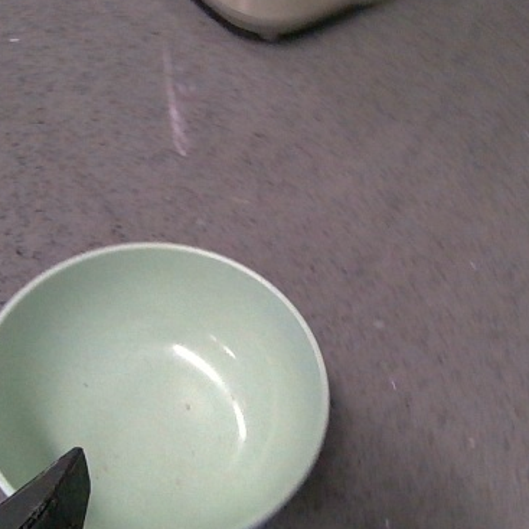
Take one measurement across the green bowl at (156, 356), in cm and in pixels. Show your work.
True size ≈ 13.3 cm
Opposite edges: (10, 301), (292, 491)
Size in pixels = sqrt((292 - 10)^2 + (491 - 301)^2) = 340 px
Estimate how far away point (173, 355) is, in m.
0.286
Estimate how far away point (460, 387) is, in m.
0.311
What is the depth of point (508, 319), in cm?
33.3
